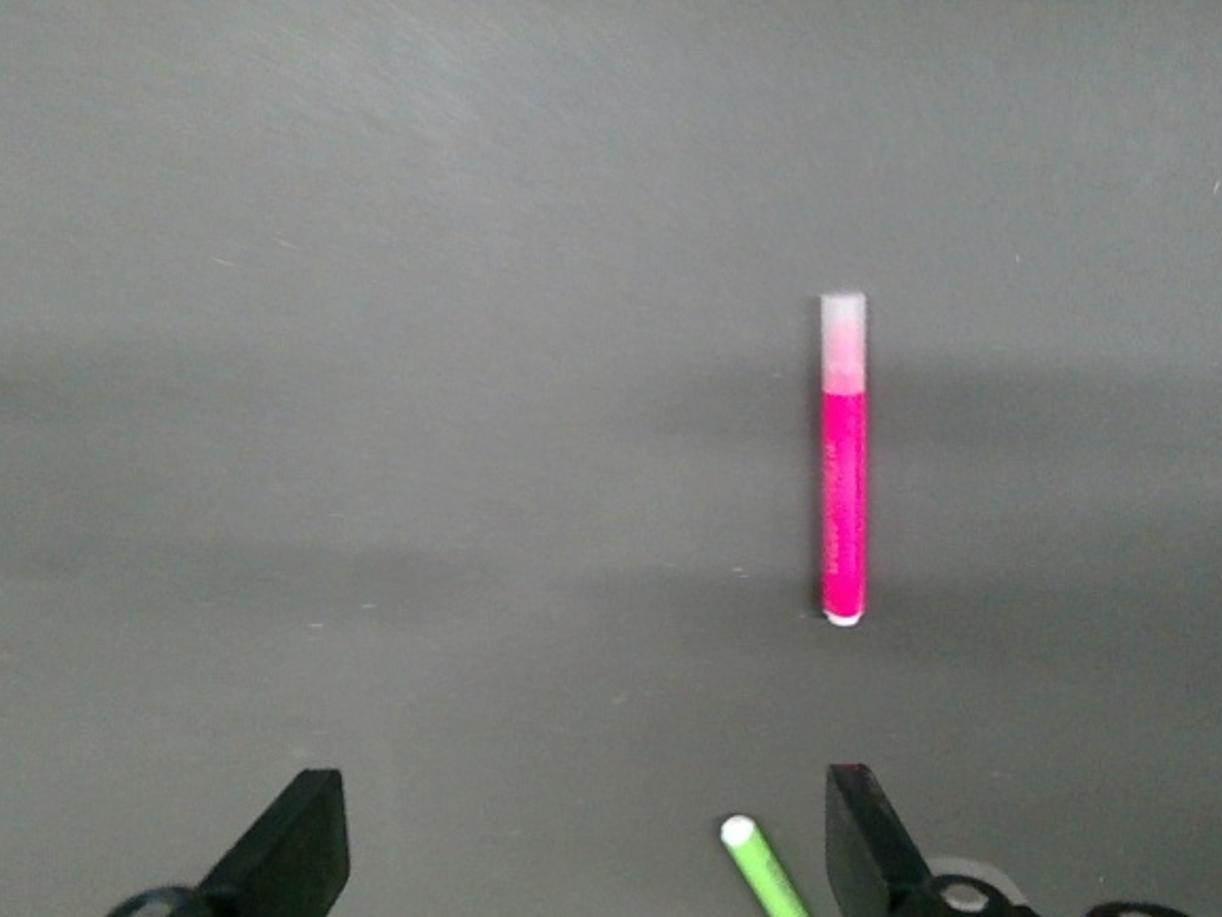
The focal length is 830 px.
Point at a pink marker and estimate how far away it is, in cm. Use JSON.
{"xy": [843, 310], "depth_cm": 30.4}
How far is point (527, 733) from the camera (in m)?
0.38
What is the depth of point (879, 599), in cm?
34.7
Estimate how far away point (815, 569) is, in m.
0.34
